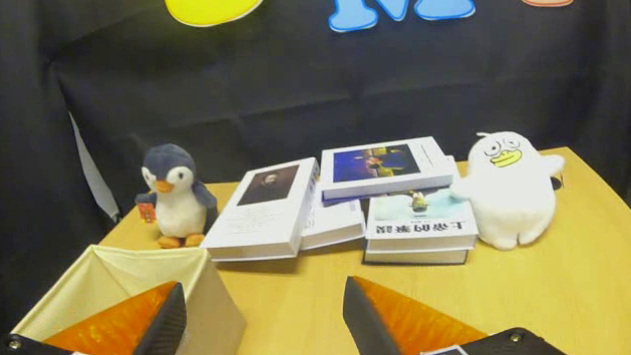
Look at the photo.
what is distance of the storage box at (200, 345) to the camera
The storage box at (200, 345) sits about 28.6 centimeters away.

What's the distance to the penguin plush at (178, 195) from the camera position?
Approximately 57.5 centimeters.

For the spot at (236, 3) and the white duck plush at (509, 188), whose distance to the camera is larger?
the spot at (236, 3)

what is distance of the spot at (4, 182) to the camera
Roughly 65.3 centimeters.

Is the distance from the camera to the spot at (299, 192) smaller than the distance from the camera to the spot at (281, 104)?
Yes.

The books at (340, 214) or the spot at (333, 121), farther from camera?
The spot at (333, 121) is deeper.

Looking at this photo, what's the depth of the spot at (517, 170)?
Roughly 42.2 centimeters from the viewpoint.

